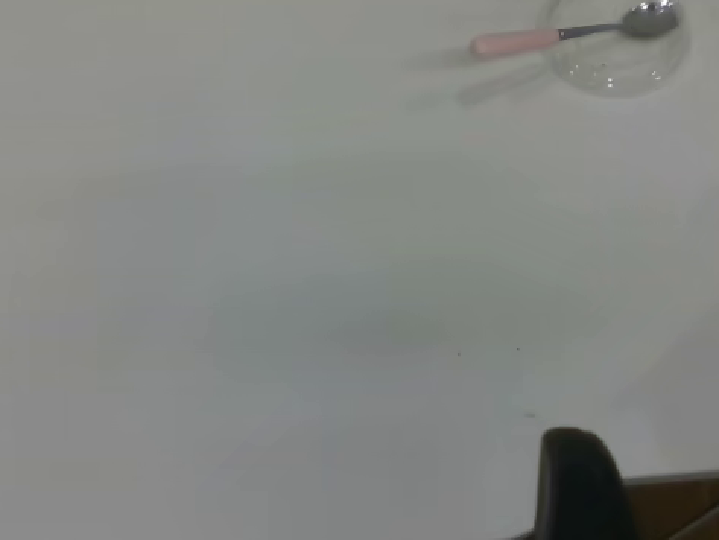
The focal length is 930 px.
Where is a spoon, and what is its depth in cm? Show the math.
Position in the image: (651, 20)
Edges: (478, 55), (677, 13)
Size in the image = √((677 - 478)² + (55 - 13)²) = 203 px
Physical size ≈ 12.8 cm
Depth = focal length · physical size / size in the image = 930 · 12.8 / 203 = 58.6 cm
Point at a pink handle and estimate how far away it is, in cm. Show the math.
Position in the image: (491, 44)
Edges: (471, 48), (560, 38)
Size in the image = √((560 - 471)² + (48 - 38)²) = 90 px
Physical size ≈ 5.6 cm
Depth = focal length · physical size / size in the image = 930 · 5.6 / 90 = 57.9 cm
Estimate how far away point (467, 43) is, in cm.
57.7
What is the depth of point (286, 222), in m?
0.52
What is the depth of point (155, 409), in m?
0.47
